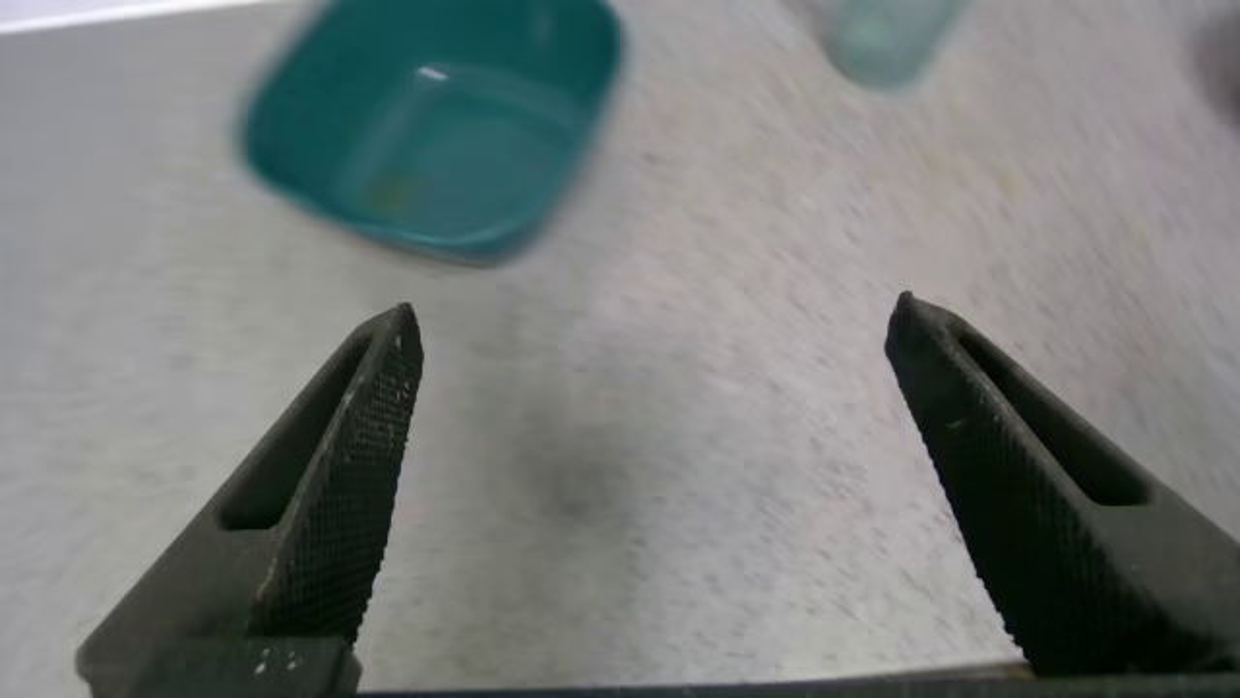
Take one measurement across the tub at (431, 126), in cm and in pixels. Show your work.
Real size ≈ 22.2 cm
Edge pixels: (245, 130), (591, 130)
Size in the image = 591 − 245 = 346 px
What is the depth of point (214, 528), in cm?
7.3
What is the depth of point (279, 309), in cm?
41.6
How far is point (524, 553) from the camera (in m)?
0.34
